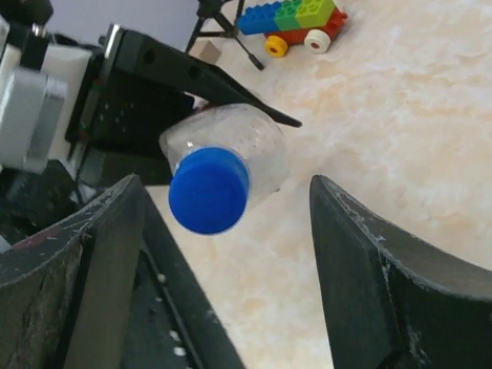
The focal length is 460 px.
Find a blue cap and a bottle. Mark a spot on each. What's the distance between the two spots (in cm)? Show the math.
Blue cap: pixel (210, 182), depth ≈ 16.7 cm
Bottle: pixel (218, 156), depth ≈ 17.4 cm
Difference in the image plane ≈ 1.0 cm
Depth difference = 17.4 − 16.7 = 0.7 cm
Distance = √(difference in the image plane² + depth difference²) = √(1.0² + 0.7²) = 1.2 cm
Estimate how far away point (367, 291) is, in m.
0.086
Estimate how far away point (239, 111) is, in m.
0.254
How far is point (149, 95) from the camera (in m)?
0.263
